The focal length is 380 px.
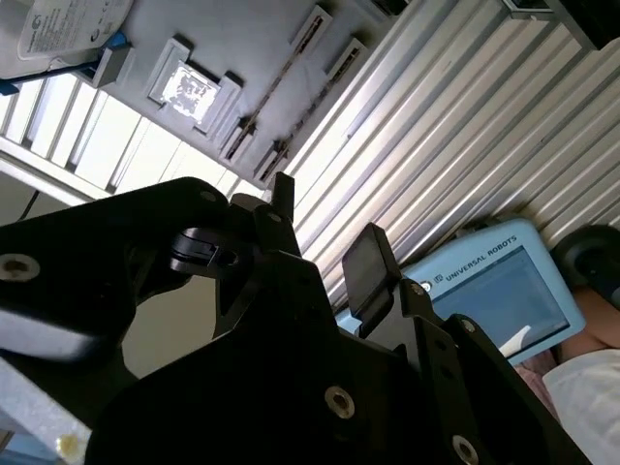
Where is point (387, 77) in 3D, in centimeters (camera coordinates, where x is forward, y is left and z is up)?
(33.0, -6.7, 13.3)

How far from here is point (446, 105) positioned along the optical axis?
0.343 metres

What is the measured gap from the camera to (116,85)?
0.319m

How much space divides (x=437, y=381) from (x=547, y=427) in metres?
0.032

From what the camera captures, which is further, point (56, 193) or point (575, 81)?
point (56, 193)

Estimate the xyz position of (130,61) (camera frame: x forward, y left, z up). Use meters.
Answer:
(0.309, 0.146, 0.139)

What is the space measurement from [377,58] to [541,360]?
1.884ft

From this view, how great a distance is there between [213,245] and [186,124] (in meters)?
0.266

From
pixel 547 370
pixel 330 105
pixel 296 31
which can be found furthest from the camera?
pixel 547 370

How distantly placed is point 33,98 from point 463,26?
0.370 m

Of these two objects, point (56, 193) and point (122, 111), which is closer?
point (122, 111)

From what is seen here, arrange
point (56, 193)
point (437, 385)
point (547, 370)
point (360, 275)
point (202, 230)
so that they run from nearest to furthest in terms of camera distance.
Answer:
point (437, 385) → point (202, 230) → point (360, 275) → point (56, 193) → point (547, 370)

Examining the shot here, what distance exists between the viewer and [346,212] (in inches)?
15.69

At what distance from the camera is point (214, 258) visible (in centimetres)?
10.4

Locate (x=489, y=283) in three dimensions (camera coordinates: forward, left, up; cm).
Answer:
(41.3, -19.6, -5.6)

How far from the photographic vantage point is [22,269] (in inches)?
2.57

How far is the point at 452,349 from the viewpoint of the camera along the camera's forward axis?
0.092 meters

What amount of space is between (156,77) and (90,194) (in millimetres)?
144

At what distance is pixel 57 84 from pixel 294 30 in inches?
8.15

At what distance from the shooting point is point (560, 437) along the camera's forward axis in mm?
85

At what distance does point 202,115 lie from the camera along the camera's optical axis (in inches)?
12.85

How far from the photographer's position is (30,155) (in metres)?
0.355
